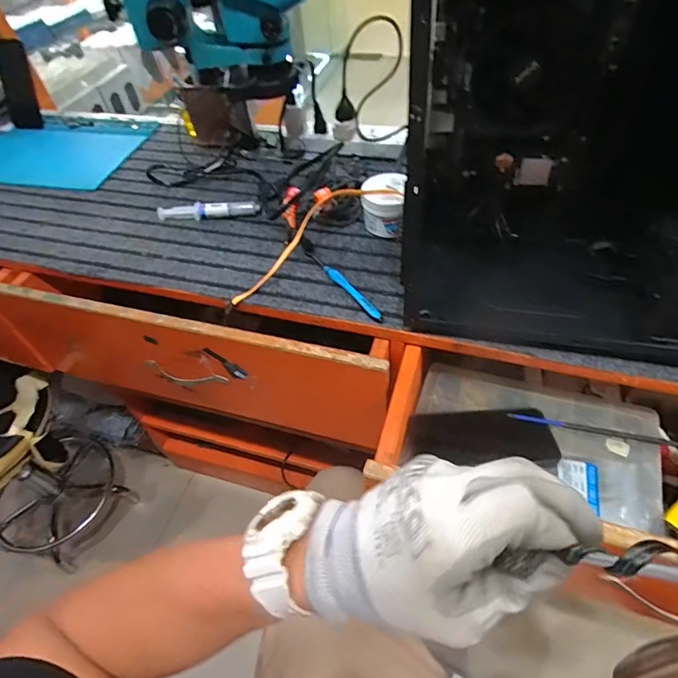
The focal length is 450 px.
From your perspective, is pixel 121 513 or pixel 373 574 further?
pixel 121 513

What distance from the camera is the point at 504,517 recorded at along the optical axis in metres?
0.194

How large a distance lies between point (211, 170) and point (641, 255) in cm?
66.1

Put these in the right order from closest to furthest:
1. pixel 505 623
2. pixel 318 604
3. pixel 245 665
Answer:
1. pixel 318 604
2. pixel 245 665
3. pixel 505 623

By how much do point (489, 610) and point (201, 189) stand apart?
79.1 cm

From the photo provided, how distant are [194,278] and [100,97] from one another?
111.9 centimetres

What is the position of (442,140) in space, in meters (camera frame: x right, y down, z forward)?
(0.114, -0.219, 0.494)

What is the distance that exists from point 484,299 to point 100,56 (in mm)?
1883

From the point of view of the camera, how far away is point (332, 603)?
24.5 centimetres

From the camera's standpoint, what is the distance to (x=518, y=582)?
0.695ft

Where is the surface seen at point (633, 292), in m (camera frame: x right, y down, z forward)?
(0.327, -0.051, 0.496)

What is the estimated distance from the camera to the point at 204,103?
847 mm

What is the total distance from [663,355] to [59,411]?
1.316 m

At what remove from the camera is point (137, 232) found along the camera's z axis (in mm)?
712

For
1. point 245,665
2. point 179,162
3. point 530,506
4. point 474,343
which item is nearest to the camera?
point 530,506

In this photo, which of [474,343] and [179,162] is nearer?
[474,343]

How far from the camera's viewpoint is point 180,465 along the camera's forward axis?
126.1 cm

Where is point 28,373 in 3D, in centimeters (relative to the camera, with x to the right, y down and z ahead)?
(-67.6, 7.5, 97.3)

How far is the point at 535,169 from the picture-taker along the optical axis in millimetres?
516

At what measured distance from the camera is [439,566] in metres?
0.200

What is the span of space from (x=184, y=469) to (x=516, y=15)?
122.2cm

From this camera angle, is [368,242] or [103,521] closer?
[368,242]

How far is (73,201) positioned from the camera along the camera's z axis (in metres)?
0.773
